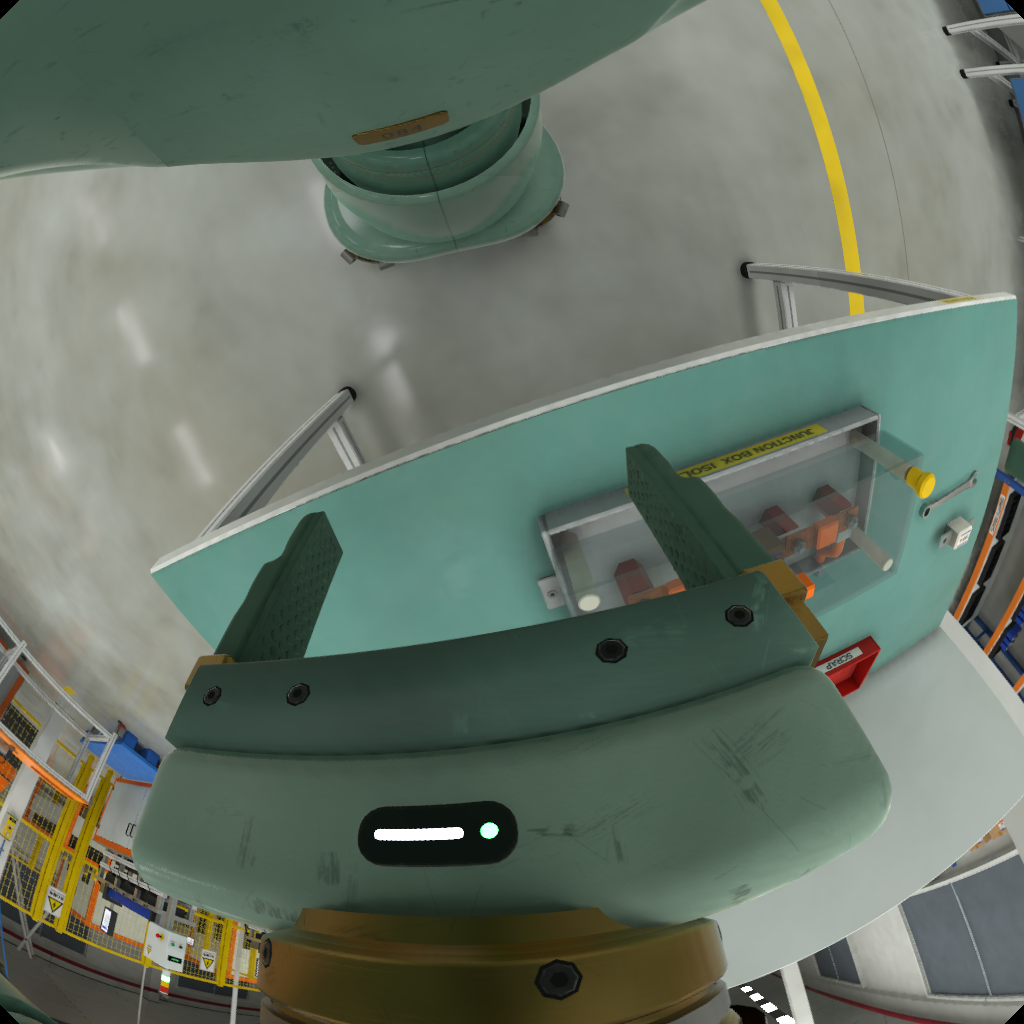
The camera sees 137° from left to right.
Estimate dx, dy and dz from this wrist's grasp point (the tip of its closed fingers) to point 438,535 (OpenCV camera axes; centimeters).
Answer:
(-4.9, 2.3, 20.4)

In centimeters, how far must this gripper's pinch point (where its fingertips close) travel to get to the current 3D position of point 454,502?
19.2

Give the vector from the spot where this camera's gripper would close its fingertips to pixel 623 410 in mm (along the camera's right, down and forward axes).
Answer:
(98, -74, 160)

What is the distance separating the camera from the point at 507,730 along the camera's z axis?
0.050 metres

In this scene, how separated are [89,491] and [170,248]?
3.308 feet

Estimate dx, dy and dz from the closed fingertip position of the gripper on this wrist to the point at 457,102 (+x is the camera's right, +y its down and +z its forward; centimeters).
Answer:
(-1.8, -23.3, 1.3)

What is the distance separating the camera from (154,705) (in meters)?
1.788

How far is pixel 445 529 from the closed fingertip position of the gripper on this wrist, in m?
0.207

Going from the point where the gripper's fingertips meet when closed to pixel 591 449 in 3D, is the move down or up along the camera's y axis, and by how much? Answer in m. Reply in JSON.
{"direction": "up", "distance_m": 0.045}

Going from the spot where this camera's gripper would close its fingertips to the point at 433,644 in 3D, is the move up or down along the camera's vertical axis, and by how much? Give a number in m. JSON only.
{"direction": "down", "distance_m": 0.025}

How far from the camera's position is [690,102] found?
686mm

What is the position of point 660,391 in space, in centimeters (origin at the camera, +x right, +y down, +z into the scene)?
(11.4, -9.2, 30.6)

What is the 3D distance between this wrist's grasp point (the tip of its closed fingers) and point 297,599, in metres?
0.069

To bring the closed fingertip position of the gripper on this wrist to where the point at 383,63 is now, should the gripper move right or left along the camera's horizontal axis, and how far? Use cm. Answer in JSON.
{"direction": "left", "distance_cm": 4.0}

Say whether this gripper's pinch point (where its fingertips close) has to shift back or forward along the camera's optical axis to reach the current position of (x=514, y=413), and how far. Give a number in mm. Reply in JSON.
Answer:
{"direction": "forward", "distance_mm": 167}

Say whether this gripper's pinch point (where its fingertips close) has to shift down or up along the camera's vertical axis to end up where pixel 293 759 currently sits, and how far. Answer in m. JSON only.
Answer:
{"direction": "down", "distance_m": 0.040}

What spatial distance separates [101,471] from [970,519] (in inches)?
92.58

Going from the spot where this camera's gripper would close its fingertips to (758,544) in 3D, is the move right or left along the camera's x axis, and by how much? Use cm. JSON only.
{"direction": "right", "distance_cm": 7.0}

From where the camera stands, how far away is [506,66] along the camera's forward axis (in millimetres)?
135

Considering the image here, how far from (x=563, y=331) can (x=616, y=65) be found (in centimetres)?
78.7
